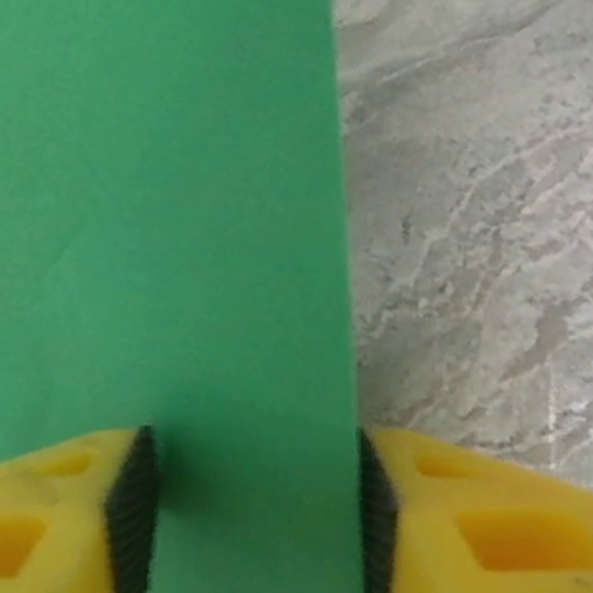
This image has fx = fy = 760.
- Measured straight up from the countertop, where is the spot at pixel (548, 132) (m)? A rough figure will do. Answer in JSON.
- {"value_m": 0.00}
